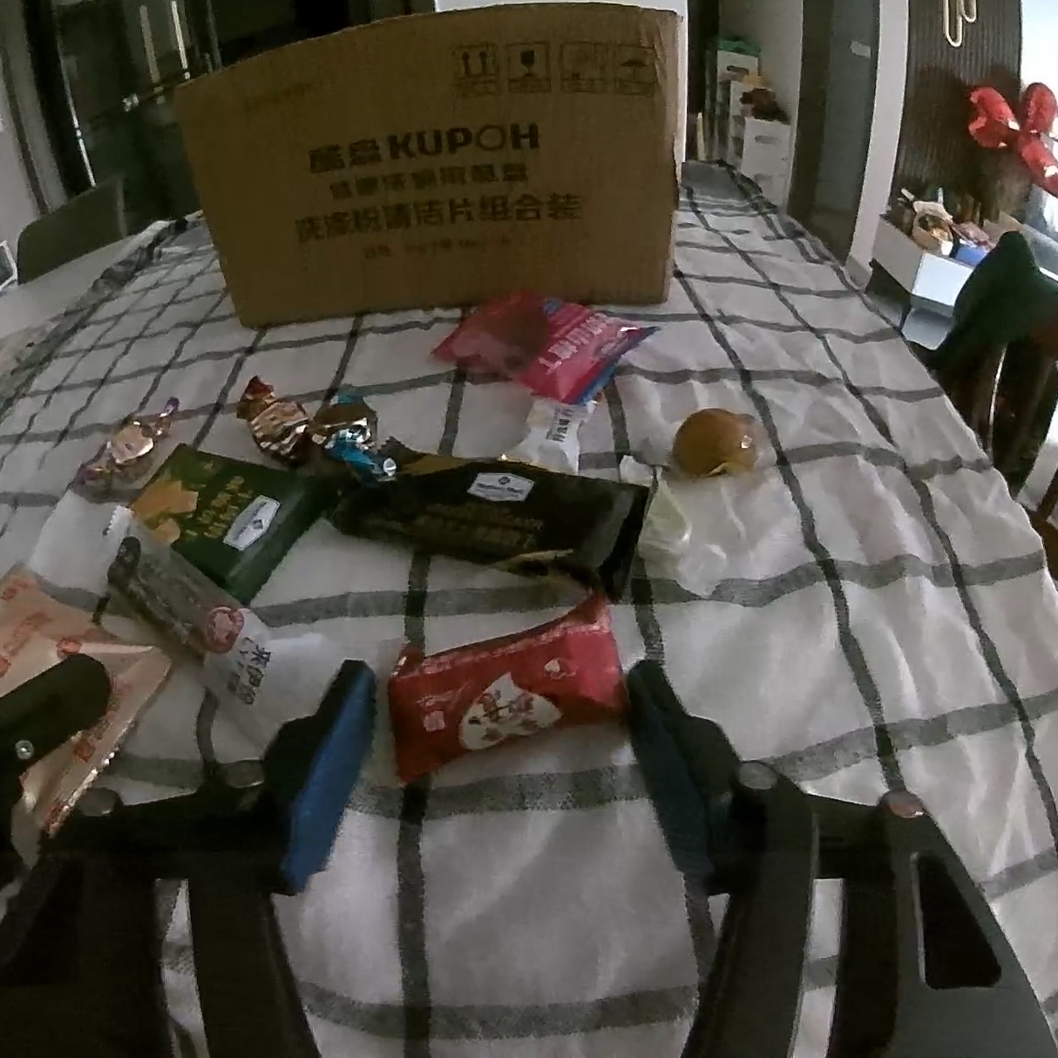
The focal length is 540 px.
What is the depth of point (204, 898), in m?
0.05
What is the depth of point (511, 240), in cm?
22.2
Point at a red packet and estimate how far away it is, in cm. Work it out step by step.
Position in the image: (470, 697)
Opposite edges: (391, 719), (618, 656)
Size in the image = √((618 − 391)² + (719 − 656)²) = 236 px
Real size ≈ 5.1 cm
Distance from the camera = focal length × real size / size in the image = 540 × 5.1 / 236 = 11.7 cm
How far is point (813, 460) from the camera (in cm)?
16.8
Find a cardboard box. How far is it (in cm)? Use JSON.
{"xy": [445, 159], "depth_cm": 19.1}
